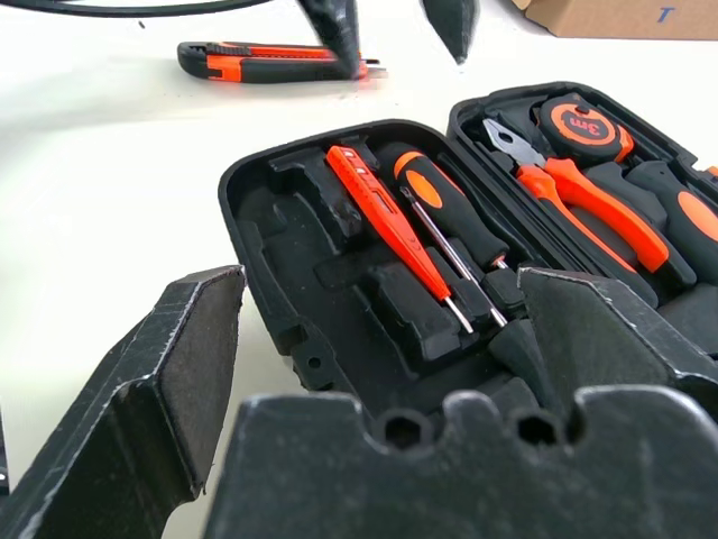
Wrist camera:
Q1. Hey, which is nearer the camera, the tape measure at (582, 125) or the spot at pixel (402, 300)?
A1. spot at pixel (402, 300)

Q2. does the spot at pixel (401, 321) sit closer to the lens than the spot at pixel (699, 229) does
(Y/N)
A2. Y

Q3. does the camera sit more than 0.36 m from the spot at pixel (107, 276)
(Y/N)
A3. N

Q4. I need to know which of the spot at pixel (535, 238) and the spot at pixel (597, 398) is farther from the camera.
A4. spot at pixel (535, 238)

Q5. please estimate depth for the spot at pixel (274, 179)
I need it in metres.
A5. 0.243

